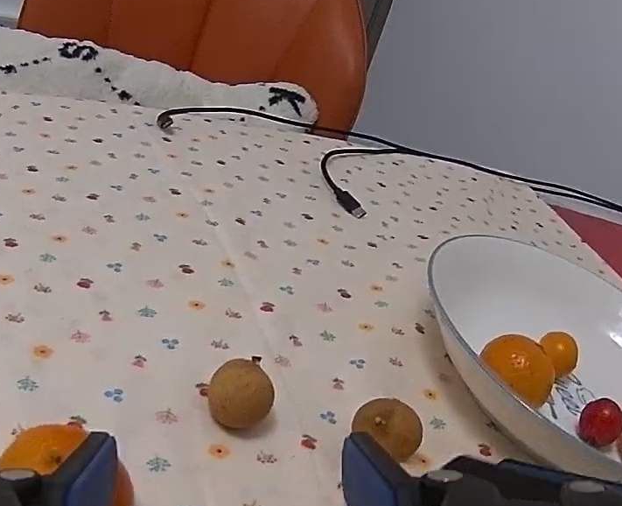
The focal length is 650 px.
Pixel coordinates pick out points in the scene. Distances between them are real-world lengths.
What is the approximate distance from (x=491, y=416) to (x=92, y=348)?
0.17 metres

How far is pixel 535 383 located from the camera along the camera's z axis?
0.28 m

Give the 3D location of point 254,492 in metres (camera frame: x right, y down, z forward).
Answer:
(-0.018, 0.082, 0.213)

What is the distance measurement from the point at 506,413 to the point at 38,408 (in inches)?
7.35

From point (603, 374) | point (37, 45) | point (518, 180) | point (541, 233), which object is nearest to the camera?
point (603, 374)

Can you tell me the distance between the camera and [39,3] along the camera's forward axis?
2.488ft

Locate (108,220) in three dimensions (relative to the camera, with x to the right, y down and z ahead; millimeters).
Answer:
(-107, -18, 336)

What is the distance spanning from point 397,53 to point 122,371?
1.64m

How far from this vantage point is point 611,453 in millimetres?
296

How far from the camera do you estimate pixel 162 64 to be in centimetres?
80.1

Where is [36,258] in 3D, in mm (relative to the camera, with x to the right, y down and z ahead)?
(-127, 2, 284)

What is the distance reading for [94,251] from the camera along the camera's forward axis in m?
0.31

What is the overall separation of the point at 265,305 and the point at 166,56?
2.140 ft

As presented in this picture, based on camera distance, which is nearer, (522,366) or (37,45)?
(522,366)

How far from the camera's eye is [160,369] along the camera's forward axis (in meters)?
0.25

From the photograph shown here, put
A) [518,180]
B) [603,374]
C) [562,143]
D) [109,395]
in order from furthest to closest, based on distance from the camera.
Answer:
[562,143], [518,180], [603,374], [109,395]

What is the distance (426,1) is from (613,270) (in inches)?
50.87

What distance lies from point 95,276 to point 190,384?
0.256 ft

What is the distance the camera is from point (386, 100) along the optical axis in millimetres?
1776

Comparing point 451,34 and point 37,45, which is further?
point 451,34

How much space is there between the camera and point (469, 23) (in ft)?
4.88

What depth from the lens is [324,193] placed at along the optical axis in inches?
18.54

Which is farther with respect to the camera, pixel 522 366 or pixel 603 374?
pixel 603 374
